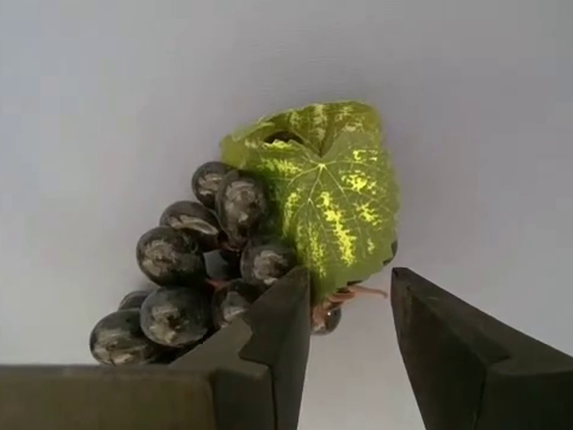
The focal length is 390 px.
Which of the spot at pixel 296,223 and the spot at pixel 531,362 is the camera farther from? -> the spot at pixel 296,223
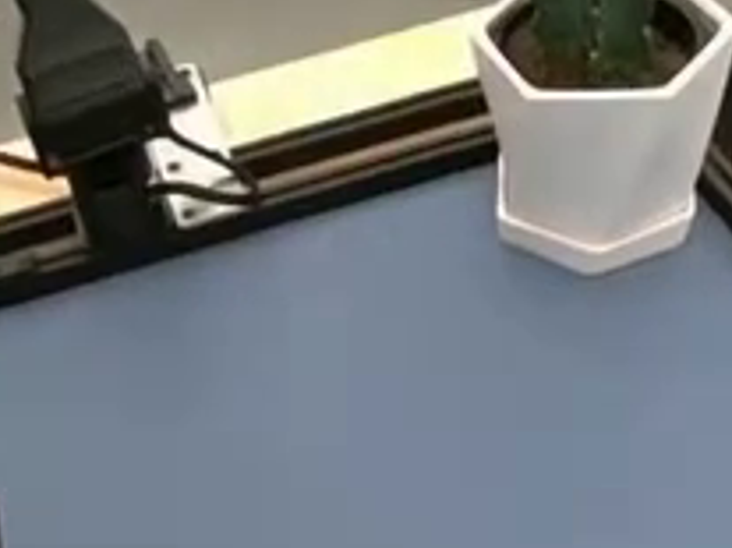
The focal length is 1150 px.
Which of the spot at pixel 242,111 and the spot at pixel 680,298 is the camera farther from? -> the spot at pixel 242,111
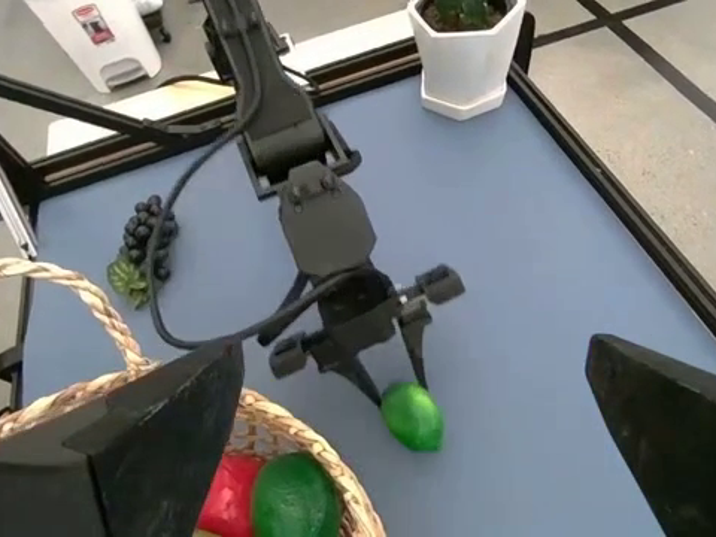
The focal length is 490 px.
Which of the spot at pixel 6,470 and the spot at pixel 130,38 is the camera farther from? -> the spot at pixel 130,38
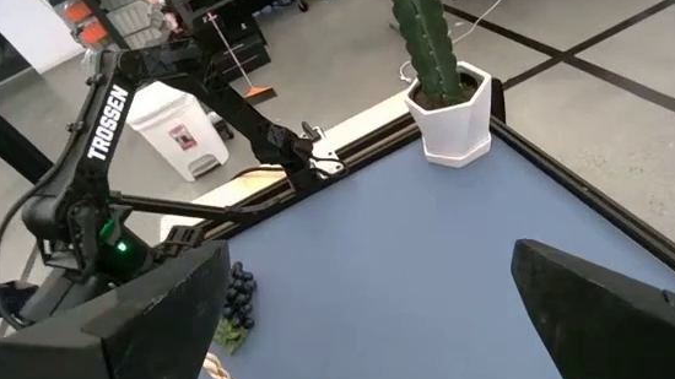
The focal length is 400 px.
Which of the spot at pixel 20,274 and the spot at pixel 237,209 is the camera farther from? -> the spot at pixel 20,274
